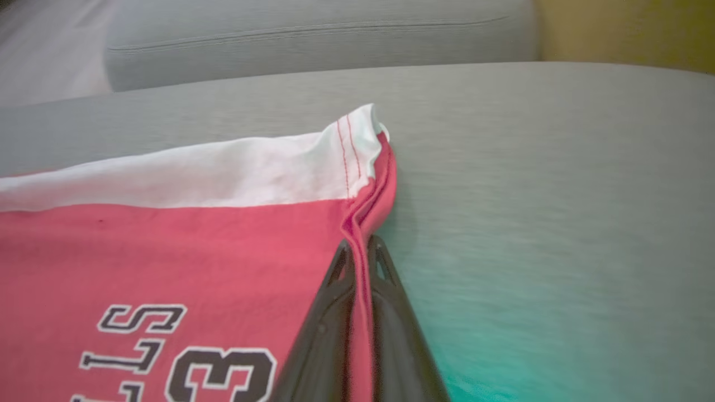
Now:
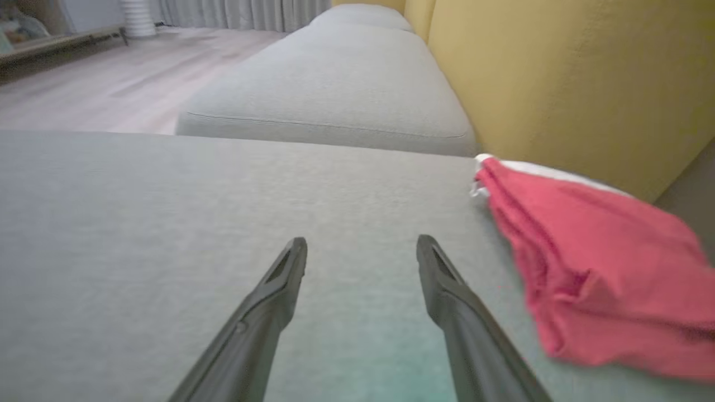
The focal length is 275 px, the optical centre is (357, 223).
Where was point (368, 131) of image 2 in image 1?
[361, 30]
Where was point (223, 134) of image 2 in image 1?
[158, 73]
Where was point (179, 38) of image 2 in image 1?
out of view
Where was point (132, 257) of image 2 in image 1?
out of view
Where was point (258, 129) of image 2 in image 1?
[201, 56]
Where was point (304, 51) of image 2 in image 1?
out of view
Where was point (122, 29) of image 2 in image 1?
out of view
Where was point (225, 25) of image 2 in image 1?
out of view
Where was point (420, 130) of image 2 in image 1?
[445, 15]
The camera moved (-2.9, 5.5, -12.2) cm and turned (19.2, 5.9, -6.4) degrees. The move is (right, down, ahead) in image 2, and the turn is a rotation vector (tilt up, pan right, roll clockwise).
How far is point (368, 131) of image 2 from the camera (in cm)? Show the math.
Match in image 1: (361, 30)
Lens distortion: small
With the camera's turn undone = (361, 30) rotated by (-19.2, -5.9, 6.4) degrees = (348, 145)
Shift in x = 348 − 368 = -20 px
Pixels from centre = 348 − 357 = -9 px
Depth = (focal length × move right − pixels from centre × move ahead) / shift = (275 × (-2.9) − (-9) × (-12.2)) / (-20) = (-797.5 − 109.8) / (-20) = -907.3 / (-20) = 45.4 cm
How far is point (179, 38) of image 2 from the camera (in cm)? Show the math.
Match in image 1: out of view, so can't triangulate
Depth by eye ≈ 252.0 cm
